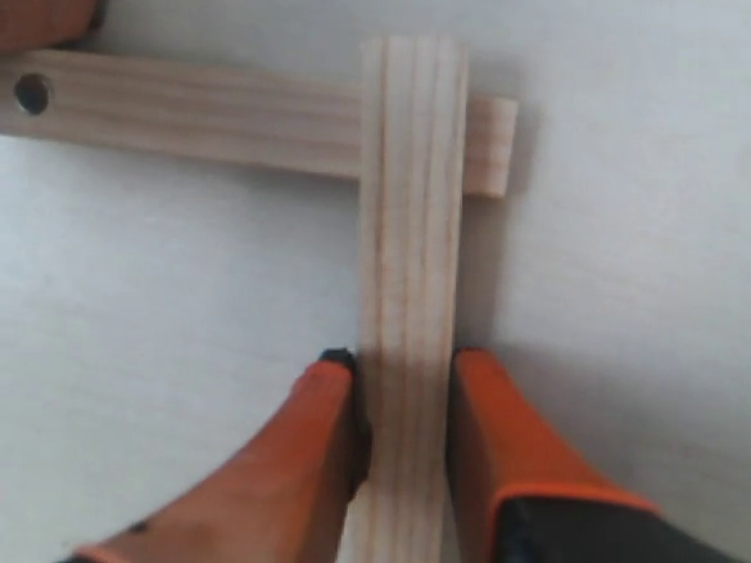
- Seen in the photo, is the gripped stick located at <411, 202> positioned left or right of the crosswise stick located at <194, 107>?
- Right.
- Picture-wise, is the gripped stick located at <411, 202> up or down from the crosswise stick located at <194, 107>?
- Down.
